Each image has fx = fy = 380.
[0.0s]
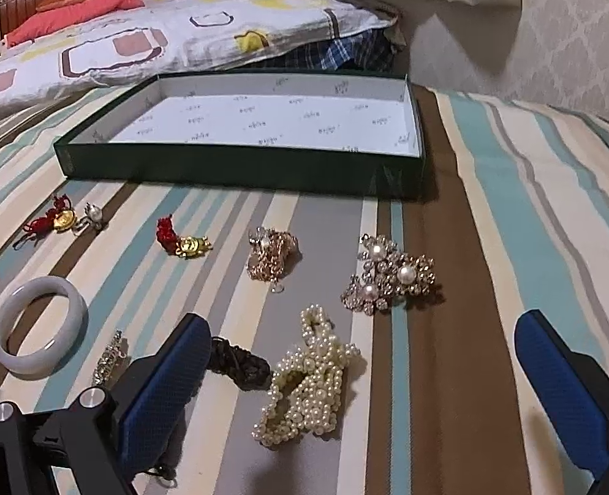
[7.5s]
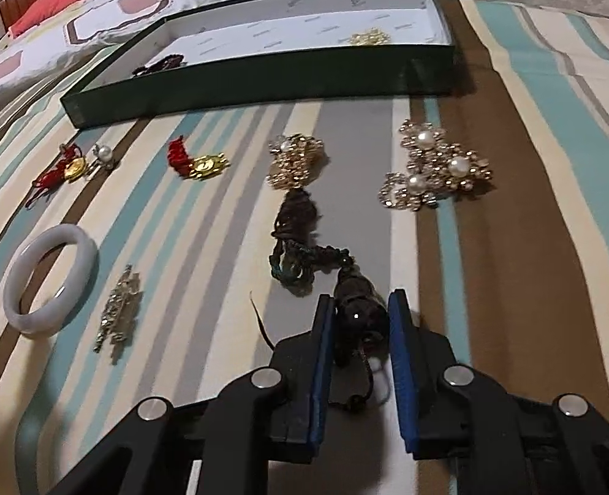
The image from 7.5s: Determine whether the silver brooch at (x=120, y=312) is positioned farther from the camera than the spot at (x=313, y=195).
No
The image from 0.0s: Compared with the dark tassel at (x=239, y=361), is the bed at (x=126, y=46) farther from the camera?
Yes
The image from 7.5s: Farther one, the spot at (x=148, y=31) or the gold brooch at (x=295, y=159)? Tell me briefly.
the spot at (x=148, y=31)
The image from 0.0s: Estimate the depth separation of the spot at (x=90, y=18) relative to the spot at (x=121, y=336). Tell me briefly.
About 139.7 centimetres further away.
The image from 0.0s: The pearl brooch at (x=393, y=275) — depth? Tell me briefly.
About 18.6 centimetres from the camera.
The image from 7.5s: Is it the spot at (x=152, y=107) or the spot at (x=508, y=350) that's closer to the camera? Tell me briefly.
Should be the spot at (x=508, y=350).
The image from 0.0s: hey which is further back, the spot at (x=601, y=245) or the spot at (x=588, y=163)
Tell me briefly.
I'd go with the spot at (x=588, y=163).
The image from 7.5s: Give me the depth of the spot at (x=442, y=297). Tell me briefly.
Depth: 12.7 centimetres.
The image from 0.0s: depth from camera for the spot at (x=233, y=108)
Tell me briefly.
It's about 40.7 centimetres away.
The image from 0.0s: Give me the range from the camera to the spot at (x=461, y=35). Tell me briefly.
80.2 centimetres, roughly.
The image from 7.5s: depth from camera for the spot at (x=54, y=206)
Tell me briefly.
Approximately 22.0 centimetres.
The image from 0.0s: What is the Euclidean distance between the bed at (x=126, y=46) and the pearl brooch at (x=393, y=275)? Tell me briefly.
About 84.5 centimetres.
